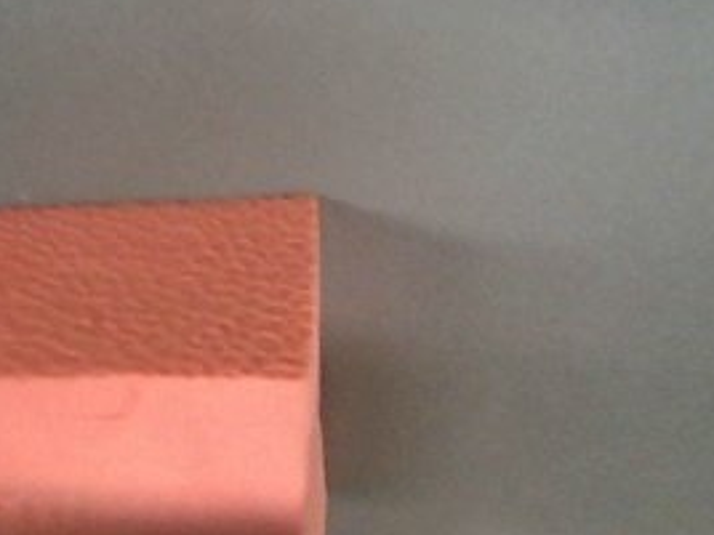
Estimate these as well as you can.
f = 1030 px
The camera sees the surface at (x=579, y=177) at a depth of 19 cm.
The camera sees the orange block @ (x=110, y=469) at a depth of 14 cm.
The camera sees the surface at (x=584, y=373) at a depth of 20 cm.
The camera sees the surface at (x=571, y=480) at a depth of 21 cm.
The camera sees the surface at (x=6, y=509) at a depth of 14 cm.
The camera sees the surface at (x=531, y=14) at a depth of 17 cm.
